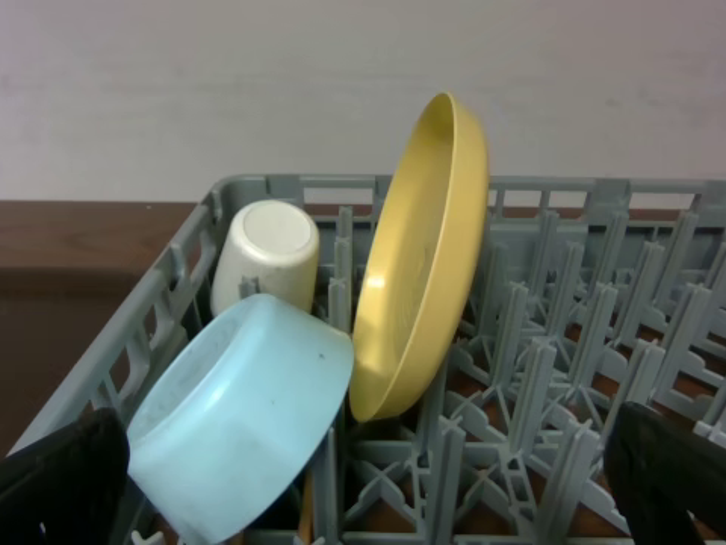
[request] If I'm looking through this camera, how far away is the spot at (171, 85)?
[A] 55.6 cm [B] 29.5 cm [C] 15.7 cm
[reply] A
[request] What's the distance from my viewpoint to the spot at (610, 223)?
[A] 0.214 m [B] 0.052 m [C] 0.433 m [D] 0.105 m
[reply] C
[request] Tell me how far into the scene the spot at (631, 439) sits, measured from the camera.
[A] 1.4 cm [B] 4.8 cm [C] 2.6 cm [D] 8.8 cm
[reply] D
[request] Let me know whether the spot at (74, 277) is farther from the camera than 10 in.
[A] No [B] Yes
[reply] B
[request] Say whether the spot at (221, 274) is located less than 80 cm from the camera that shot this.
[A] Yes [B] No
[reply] A
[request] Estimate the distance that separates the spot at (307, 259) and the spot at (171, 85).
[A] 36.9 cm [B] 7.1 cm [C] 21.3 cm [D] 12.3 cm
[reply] A
